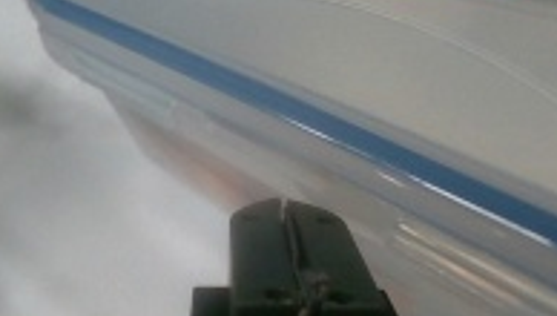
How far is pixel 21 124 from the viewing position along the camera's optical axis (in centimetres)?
26.1

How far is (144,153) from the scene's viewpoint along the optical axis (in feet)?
0.75

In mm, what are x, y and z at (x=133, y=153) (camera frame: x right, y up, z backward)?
(-54, 1, -231)

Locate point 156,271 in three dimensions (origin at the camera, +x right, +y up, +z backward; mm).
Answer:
(-38, -36, -191)

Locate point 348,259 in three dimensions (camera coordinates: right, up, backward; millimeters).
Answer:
(10, -15, -90)

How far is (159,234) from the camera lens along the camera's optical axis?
7.91 inches

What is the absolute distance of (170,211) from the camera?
206mm

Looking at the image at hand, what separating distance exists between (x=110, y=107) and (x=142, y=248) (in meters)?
0.08

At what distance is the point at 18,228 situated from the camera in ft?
0.72

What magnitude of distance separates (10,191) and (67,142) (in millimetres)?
30

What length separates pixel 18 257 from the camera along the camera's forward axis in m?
0.21

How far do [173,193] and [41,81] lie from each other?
10.9 cm

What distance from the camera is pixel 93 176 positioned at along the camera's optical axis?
0.747 ft

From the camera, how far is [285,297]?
0.265 feet

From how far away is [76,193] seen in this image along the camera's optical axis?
22.4 cm
